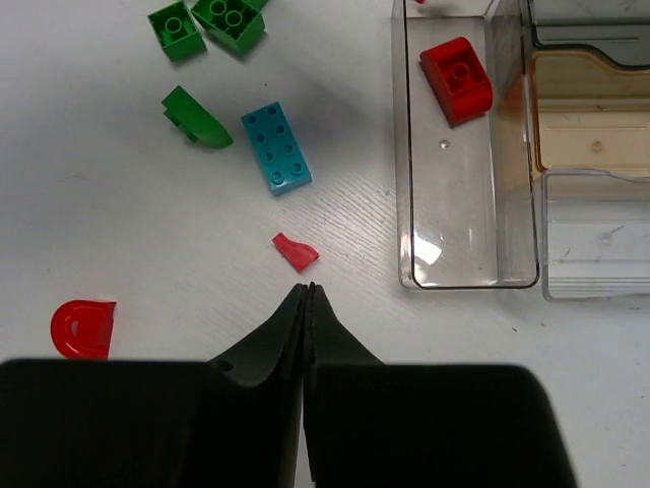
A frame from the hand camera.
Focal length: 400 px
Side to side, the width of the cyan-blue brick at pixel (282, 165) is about 3.0 centimetres.
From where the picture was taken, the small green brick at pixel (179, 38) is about 31.3 centimetres away.
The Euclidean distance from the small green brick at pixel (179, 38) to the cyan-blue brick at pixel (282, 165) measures 13.6 centimetres.
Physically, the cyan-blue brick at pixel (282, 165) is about 6.6 centimetres in length.
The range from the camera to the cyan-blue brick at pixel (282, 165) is 29.6 centimetres.
